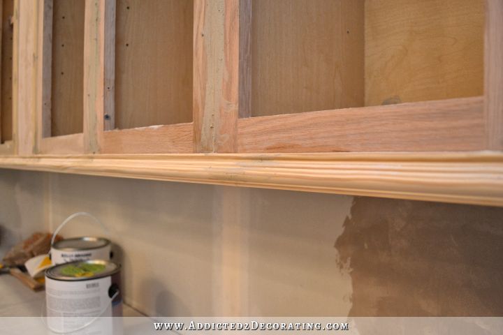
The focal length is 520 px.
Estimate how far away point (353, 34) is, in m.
0.99
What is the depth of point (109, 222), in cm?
152.0
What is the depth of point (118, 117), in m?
1.06
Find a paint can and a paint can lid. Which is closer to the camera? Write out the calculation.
Paint can: pixel (79, 245), depth ≈ 142.4 cm
Paint can lid: pixel (82, 270), depth ≈ 120.3 cm
Depths: 120.3 < 142.4
Closer: paint can lid
